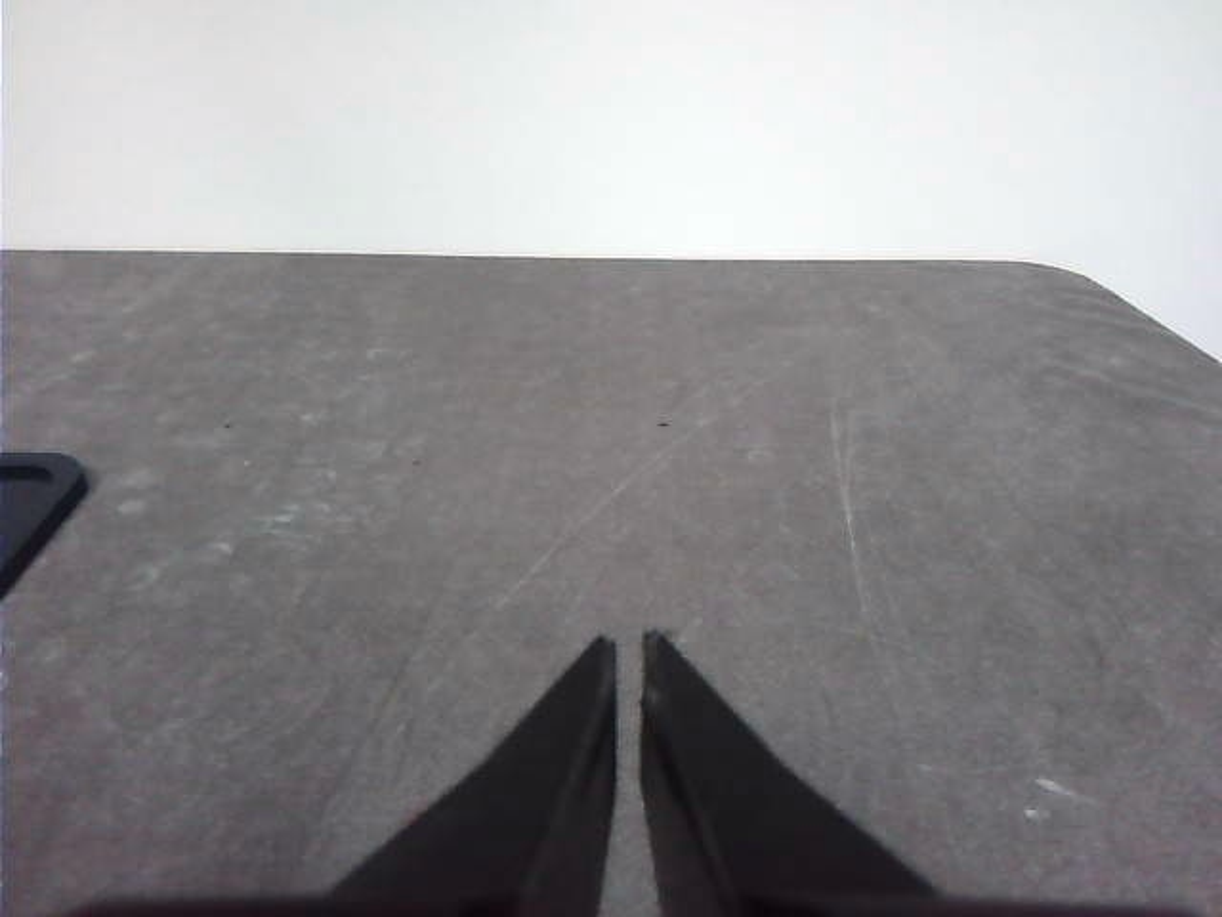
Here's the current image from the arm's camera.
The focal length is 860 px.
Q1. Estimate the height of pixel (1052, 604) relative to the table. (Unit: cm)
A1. It's 0 cm up.

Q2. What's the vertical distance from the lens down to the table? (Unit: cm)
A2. It's 22 cm up.

